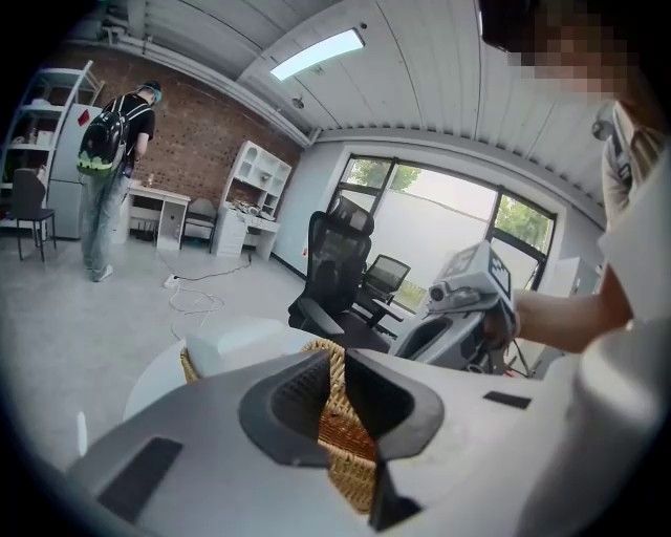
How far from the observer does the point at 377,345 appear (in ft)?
2.839

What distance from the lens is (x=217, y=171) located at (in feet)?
6.623

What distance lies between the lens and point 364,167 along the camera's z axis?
265.6cm

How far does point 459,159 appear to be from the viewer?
1541 millimetres

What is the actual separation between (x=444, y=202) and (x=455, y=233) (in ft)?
1.603

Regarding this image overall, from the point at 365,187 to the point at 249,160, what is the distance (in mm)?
2060

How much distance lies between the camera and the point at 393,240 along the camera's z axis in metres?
2.378

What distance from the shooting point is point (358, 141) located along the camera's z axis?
2341 millimetres

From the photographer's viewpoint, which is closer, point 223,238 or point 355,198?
point 223,238

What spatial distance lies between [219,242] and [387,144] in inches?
120.39

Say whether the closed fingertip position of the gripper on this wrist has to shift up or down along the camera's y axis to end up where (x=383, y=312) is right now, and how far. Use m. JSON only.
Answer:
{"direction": "down", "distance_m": 0.234}

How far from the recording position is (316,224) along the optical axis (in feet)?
2.668

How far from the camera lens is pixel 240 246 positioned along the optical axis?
2422 millimetres

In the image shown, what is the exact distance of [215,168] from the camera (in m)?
1.966

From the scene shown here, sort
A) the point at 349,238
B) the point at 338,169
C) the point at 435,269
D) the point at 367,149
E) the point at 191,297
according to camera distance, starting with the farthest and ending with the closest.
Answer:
the point at 338,169
the point at 367,149
the point at 435,269
the point at 191,297
the point at 349,238

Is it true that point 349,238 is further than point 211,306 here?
No

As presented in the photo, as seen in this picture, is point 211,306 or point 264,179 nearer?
point 211,306

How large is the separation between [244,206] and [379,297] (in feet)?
7.925

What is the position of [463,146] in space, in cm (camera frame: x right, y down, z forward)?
(165.9, -160.8, 140.8)

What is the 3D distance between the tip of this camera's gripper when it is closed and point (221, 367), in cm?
12.3

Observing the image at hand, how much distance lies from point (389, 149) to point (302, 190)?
178.2cm

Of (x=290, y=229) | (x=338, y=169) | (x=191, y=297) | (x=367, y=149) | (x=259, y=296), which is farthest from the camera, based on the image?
(x=290, y=229)

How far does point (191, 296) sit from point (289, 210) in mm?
2486

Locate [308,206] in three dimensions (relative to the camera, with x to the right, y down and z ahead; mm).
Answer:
(-531, -1200, 2855)

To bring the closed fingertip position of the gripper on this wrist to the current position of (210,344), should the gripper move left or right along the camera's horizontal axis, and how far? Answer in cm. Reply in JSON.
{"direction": "left", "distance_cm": 12.9}

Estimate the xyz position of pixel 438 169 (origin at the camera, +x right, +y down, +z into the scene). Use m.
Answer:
(1.572, -1.543, 1.949)

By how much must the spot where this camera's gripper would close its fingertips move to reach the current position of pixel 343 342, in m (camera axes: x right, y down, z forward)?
(0.026, 0.330, 0.672)
